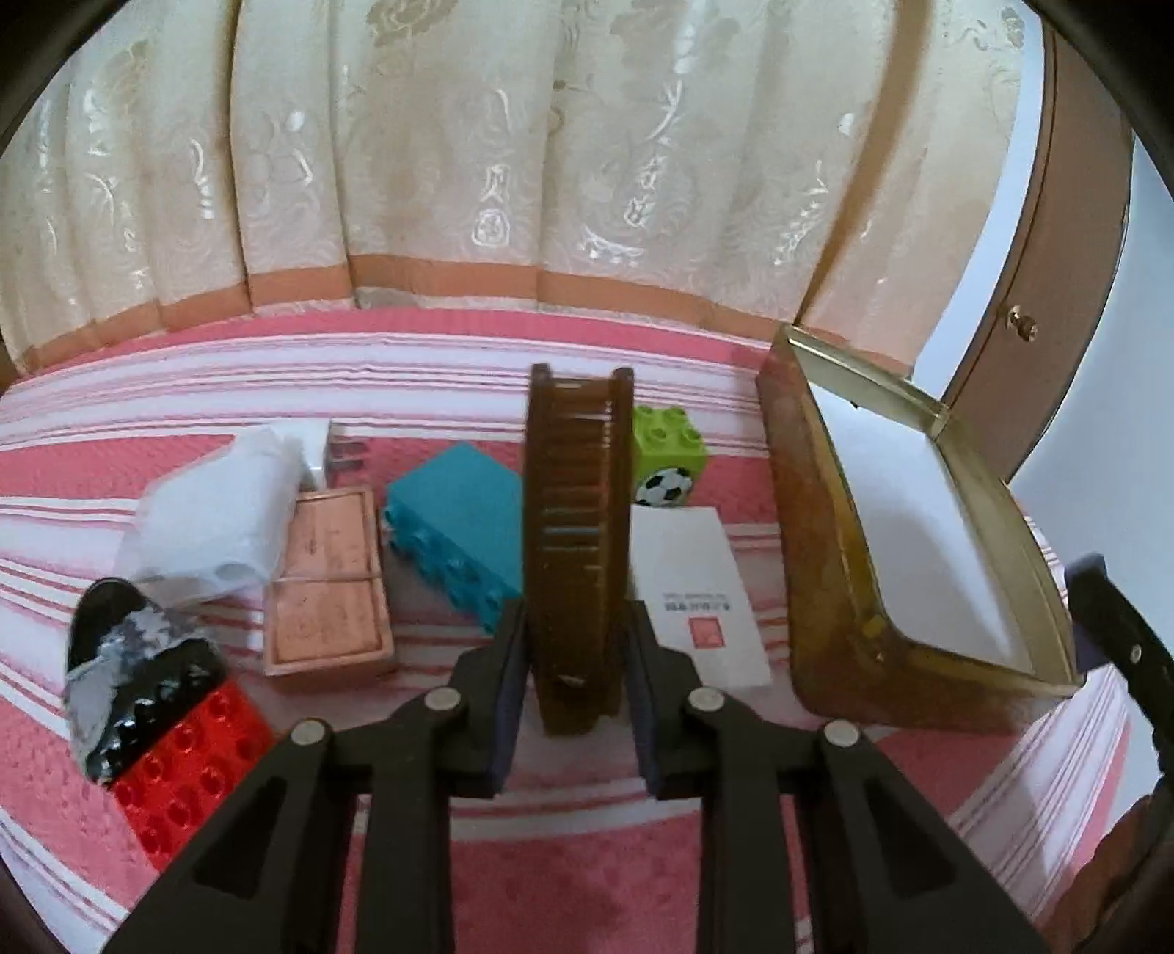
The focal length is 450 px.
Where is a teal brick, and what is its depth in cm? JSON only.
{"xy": [458, 525], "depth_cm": 13.6}
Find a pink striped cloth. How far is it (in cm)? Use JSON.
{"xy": [587, 866], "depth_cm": 9.5}
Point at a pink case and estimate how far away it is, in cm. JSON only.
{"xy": [329, 579], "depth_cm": 12.7}
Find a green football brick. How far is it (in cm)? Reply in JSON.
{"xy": [668, 455], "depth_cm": 17.5}
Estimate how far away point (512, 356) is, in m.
0.283
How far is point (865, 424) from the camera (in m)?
0.312
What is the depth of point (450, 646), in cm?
13.9
